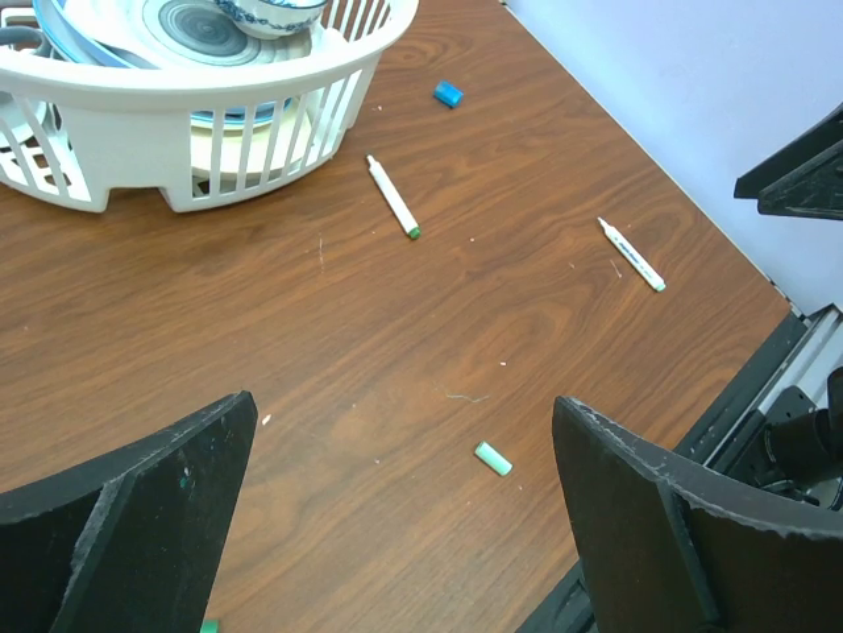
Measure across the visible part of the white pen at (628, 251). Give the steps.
Actual span ≈ 11.3 cm
Endpoints: (598, 218), (663, 289)
Apparent span = √((663 − 598)² + (289 − 218)²) = 96 px
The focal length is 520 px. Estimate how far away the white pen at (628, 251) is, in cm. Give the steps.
Depth = focal length × actual span / apparent span = 520 × 11.3 / 96 = 61.2 cm
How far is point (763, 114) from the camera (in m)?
0.659
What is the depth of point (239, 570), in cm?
32.5
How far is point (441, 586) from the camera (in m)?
0.362
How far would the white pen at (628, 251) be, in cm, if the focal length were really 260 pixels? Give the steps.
Depth = focal length × actual span / apparent span = 260 × 11.3 / 96 = 30.6 cm
